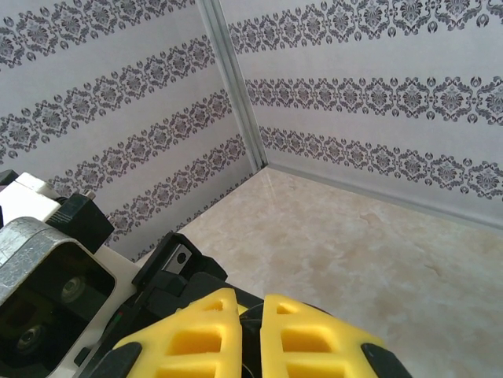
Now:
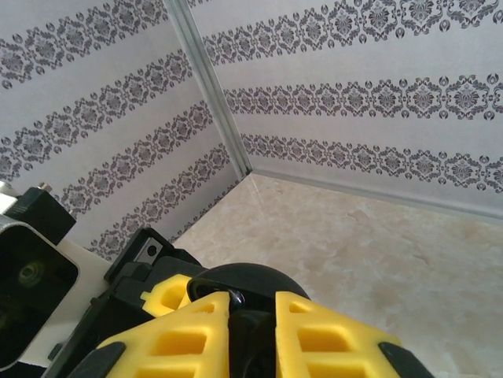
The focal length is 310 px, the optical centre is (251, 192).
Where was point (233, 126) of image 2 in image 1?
[252, 117]
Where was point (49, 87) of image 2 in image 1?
[71, 62]
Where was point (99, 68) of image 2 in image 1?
[122, 47]
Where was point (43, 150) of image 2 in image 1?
[61, 124]
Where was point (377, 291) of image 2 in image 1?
[382, 298]
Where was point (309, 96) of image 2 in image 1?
[331, 91]
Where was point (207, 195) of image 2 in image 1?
[220, 185]
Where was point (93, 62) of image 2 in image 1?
[117, 41]
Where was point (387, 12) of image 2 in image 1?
[421, 4]
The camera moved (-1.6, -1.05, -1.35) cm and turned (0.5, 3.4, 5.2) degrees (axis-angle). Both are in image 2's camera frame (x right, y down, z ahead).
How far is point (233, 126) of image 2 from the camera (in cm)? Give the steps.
In image 1: (252, 117)
Lens distortion: small
Without the rotation = (252, 117) rotated by (-0.5, -3.4, -5.2) degrees = (227, 121)
Parallax in x = 227 - 233 = -6 px, too small to triangulate
Depth ~ 88.1 cm
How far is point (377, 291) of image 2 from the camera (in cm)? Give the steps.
In image 1: (382, 298)
Lens distortion: small
Without the rotation = (382, 298) rotated by (-0.5, -3.4, -5.2) degrees = (370, 287)
Parallax in x = 370 - 377 = -7 px, too small to triangulate
Depth ~ 48.2 cm
